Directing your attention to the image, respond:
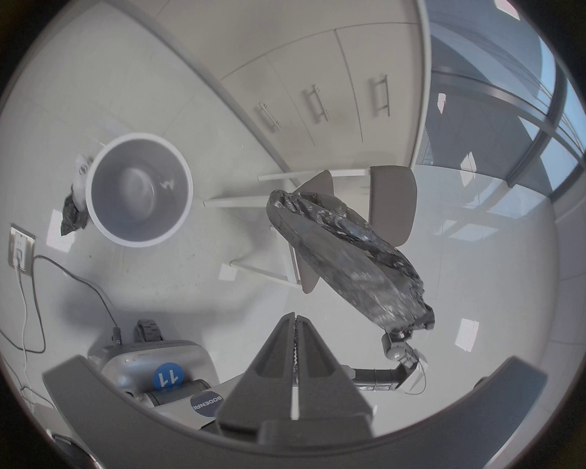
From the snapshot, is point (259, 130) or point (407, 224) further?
point (259, 130)

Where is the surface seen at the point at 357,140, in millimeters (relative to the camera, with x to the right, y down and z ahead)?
(269, -399, 575)

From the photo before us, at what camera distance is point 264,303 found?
1092mm

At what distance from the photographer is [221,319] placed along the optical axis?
29.43 inches

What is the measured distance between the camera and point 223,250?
72.2 cm

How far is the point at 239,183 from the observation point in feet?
2.46

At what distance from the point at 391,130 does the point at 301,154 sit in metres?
0.45

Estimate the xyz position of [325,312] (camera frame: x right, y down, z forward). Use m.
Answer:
(0.262, 0.632, 1.192)

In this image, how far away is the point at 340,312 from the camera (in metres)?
1.14

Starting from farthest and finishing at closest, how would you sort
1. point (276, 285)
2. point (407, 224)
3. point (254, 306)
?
point (276, 285) → point (254, 306) → point (407, 224)

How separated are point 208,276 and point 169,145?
0.57 m

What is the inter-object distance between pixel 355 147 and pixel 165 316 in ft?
3.52

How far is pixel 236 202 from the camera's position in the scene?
1.640ft

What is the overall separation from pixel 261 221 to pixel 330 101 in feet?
2.33

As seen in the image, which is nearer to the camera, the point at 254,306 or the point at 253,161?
the point at 253,161

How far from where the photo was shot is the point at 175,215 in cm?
32.3

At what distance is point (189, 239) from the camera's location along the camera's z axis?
55.9 centimetres

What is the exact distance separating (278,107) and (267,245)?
0.78 metres

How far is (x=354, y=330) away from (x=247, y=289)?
2.838ft

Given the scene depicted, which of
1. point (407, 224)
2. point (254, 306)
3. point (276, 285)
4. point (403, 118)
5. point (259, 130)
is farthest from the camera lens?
point (276, 285)

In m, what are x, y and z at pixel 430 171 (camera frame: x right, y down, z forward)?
(1.206, -0.559, 1.060)

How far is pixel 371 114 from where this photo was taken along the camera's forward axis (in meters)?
0.43

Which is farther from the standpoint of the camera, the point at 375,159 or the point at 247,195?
the point at 247,195
